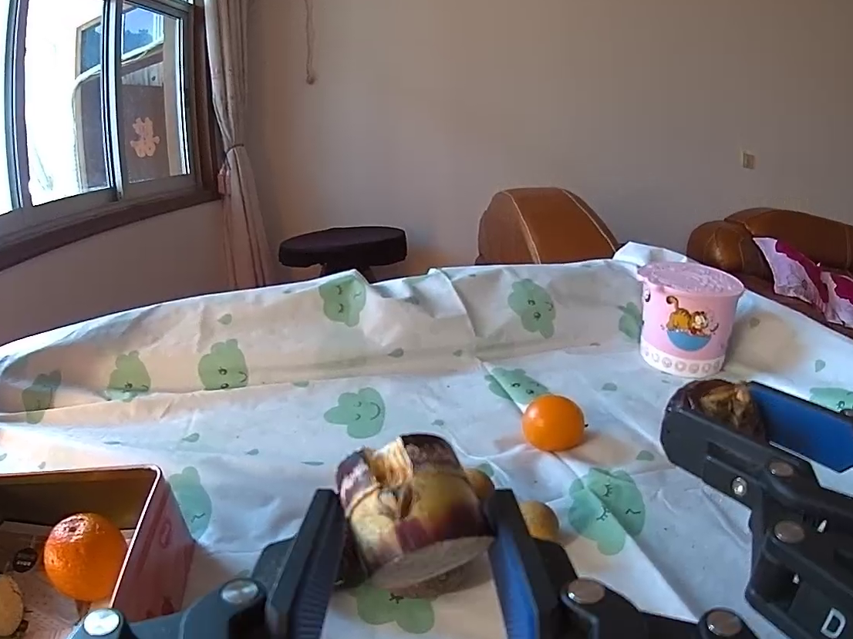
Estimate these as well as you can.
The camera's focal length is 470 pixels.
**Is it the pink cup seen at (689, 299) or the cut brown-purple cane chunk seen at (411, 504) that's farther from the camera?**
The pink cup.

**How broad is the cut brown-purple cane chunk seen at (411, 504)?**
2.9 cm.

